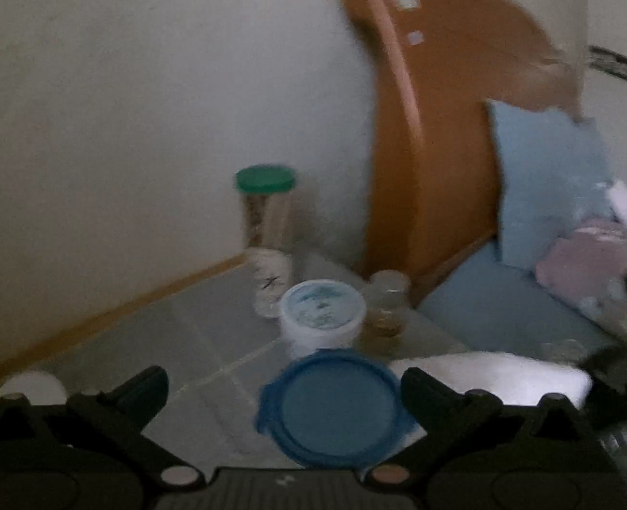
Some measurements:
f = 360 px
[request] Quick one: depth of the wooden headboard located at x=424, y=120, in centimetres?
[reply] 48.5 cm
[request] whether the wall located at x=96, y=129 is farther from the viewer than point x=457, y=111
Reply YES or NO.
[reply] NO
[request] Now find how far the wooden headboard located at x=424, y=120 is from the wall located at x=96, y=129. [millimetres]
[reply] 433 mm
